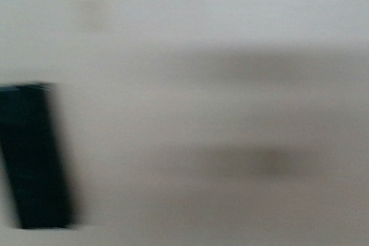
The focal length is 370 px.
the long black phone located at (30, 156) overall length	15.8 cm.
